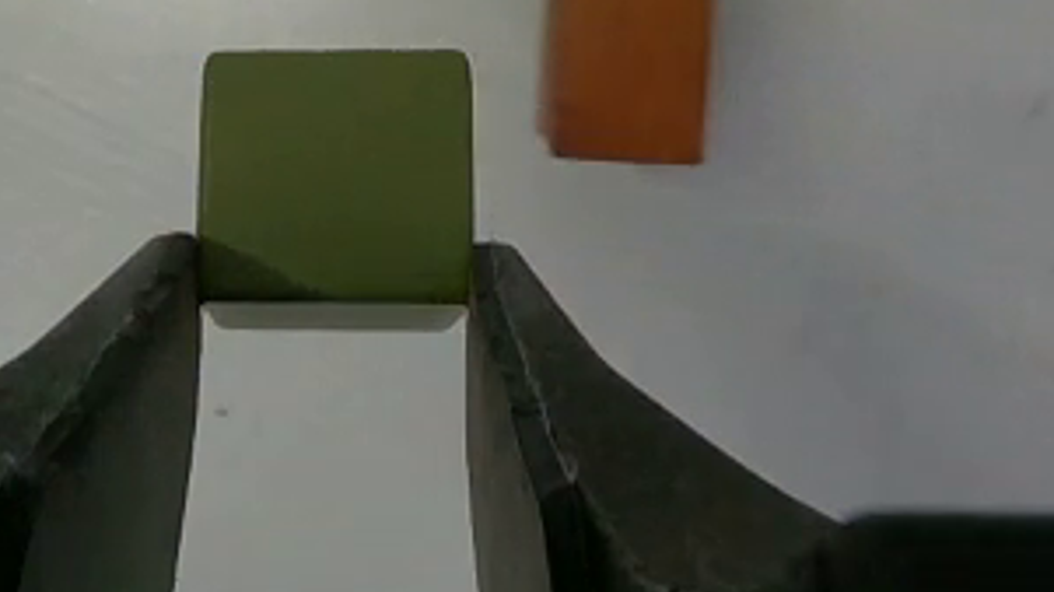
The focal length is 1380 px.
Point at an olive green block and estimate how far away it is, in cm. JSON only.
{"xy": [337, 173], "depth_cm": 15.1}
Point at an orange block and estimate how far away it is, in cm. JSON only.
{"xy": [635, 5], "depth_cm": 26.7}
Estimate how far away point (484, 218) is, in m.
0.34
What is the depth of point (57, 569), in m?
0.09
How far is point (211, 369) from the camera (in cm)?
35.2
